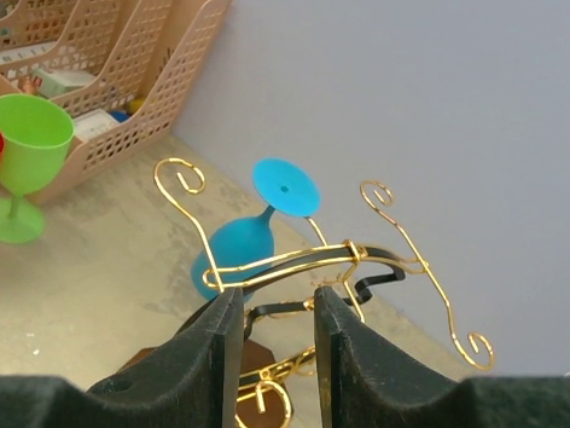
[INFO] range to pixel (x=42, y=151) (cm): 48.4
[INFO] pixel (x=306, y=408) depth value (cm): 63.2
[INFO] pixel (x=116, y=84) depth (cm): 77.3
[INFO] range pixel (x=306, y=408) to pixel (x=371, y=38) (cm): 52.7
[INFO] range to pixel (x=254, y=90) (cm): 79.4
